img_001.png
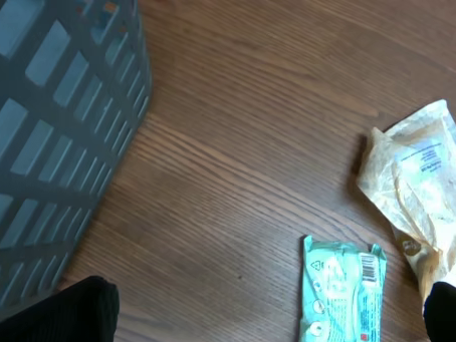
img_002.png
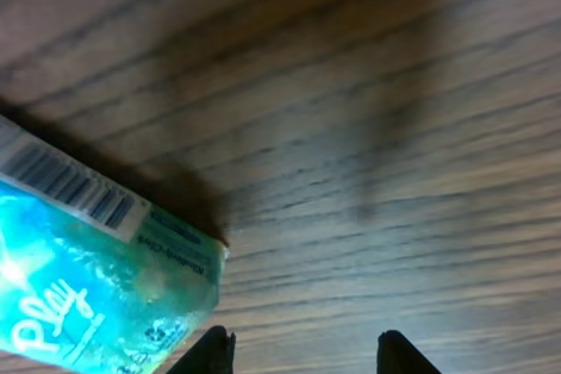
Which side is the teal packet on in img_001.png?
right
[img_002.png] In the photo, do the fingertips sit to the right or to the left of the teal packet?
right
